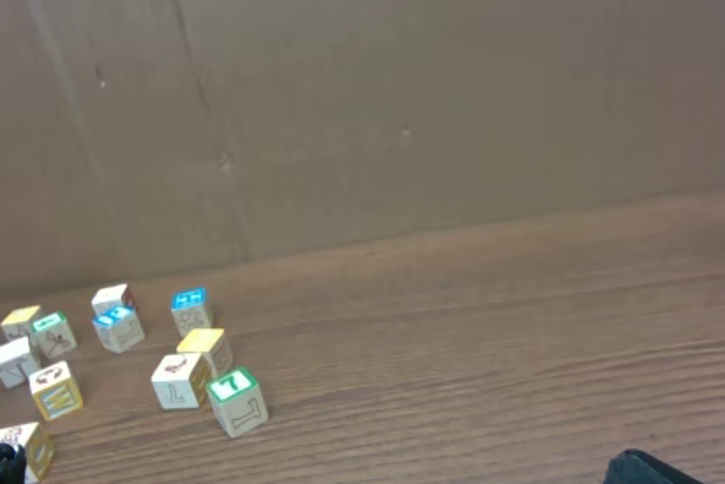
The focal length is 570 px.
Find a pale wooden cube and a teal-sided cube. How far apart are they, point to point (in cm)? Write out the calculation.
Pale wooden cube: at (22, 431), depth ≈ 39.1 cm
Teal-sided cube: at (233, 391), depth ≈ 38.3 cm
Difference in the image plane ≈ 15.1 cm
Depth difference = 39.1 - 38.3 = 0.8 cm
Straight-line distance = √(difference in the image plane² + depth difference²) = √(15.1² + 0.8²) = 15.1 cm
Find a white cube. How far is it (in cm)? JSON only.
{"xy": [13, 359], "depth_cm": 49.6}
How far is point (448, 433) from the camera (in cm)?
35.2
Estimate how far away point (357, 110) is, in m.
0.575
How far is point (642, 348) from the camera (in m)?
0.386
